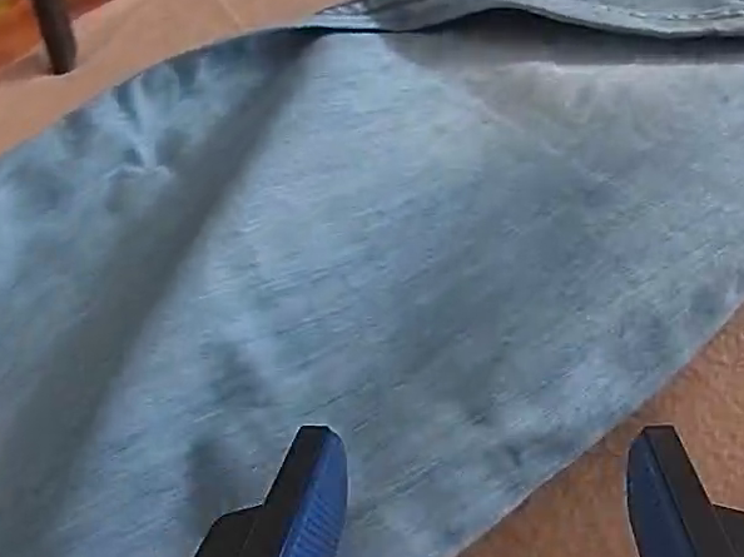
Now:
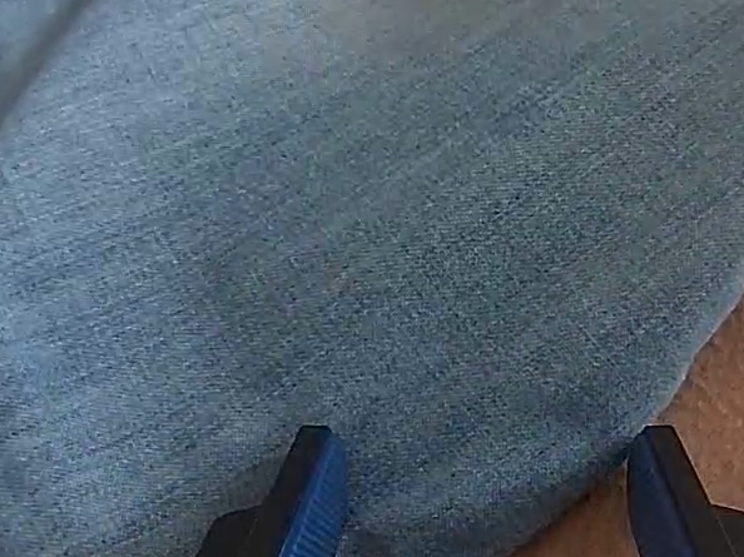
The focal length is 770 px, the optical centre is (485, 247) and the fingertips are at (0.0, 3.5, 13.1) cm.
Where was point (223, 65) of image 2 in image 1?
[390, 163]
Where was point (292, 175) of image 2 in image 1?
[447, 234]
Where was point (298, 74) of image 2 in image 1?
[443, 169]
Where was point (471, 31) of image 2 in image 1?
[561, 142]
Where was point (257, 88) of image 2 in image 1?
[415, 178]
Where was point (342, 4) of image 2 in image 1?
[467, 122]
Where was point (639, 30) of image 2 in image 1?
[677, 139]
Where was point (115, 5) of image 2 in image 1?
[301, 117]
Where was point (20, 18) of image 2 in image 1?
[194, 114]
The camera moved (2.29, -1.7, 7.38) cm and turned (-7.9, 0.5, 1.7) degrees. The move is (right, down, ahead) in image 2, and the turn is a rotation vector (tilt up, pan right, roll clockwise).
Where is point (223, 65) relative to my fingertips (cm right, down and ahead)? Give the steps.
Same point in image 1: (390, 163)
Lens distortion: too large to triangulate
Estimated depth ≈ 15.4 cm
Right of the camera ≈ -5.6 cm
Down from the camera ≈ -3.9 cm
Offset = (right, down, depth) - fingertips = (-5.6, -3.9, 15.4) - (0.0, 3.5, 13.1) = (-5.6, -7.4, 2.3) cm
Is that point where the fingertips would close? no
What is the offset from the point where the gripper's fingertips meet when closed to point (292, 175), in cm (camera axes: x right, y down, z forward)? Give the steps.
Same point in image 1: (447, 234)
Lens distortion: small
Without the rotation = (447, 234) rotated by (7.9, -0.5, -1.7) degrees = (438, 128)
Parallax in x = 438 - 292 = 146 px
Pixels from centre = 438 - 485 = -47 px
Depth = (focal length · move right - pixels from centre · move ahead) / parallax = (770 · 2.29 - (-47) · 7.38) / 146 = (1763.3 - (-346.86)) / 146 = 2110.16 / 146 = 14.5 cm
Right of the camera = (x - centre x) · depth / focal length = (292 - 485) · 14.5 / 770 = -3.6 cm
Down from the camera = (y - centre y) · depth / focal length = (175 - 247) · 14.5 / 770 = -1.4 cm
Offset = (right, down, depth) - fingertips = (-3.6, -1.4, 14.5) - (0.0, 3.5, 13.1) = (-3.6, -4.9, 1.4) cm
Is that point where the fingertips would close? no
